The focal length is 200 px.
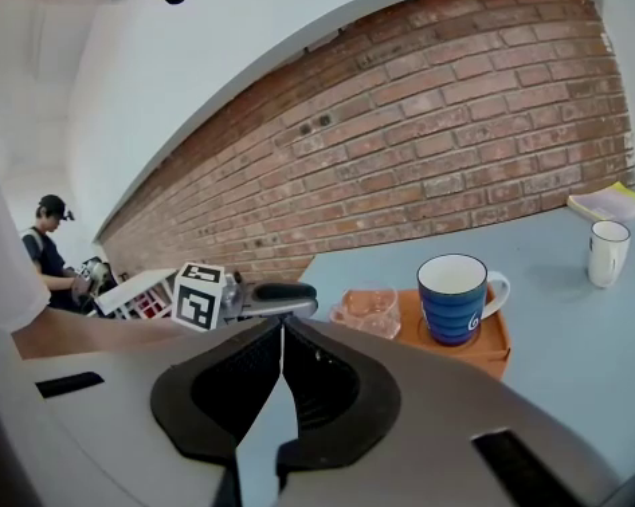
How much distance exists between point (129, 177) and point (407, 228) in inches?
58.02

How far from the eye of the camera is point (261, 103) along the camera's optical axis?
0.562 m

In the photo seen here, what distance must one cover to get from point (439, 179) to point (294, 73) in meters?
0.540

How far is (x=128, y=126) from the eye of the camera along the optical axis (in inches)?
26.19

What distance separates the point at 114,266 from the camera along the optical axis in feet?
7.820

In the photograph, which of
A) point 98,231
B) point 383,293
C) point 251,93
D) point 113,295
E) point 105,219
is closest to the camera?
point 383,293

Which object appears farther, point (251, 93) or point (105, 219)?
point (105, 219)

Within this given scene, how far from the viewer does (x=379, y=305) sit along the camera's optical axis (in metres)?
0.325

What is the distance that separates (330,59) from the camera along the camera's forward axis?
0.435m

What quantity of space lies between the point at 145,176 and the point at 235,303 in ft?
4.035

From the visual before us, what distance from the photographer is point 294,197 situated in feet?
2.299

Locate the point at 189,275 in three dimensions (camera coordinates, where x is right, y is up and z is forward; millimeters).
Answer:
(-160, -33, 228)

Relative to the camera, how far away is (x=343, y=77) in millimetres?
456

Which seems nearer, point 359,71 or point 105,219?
point 359,71

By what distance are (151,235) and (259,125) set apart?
4.430 ft

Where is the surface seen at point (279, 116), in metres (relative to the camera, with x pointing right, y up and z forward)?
(-0.113, 0.453, 0.569)

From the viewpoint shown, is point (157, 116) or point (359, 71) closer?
point (359, 71)

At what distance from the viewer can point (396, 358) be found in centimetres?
8.0

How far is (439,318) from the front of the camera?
20.9cm

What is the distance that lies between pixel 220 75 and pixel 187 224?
0.848 m

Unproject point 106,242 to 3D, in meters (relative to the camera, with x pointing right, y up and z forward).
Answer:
(-3.110, 0.049, 2.078)

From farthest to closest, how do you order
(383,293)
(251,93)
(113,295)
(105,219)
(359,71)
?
(105,219), (113,295), (251,93), (359,71), (383,293)

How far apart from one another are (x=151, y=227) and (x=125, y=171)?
0.497m
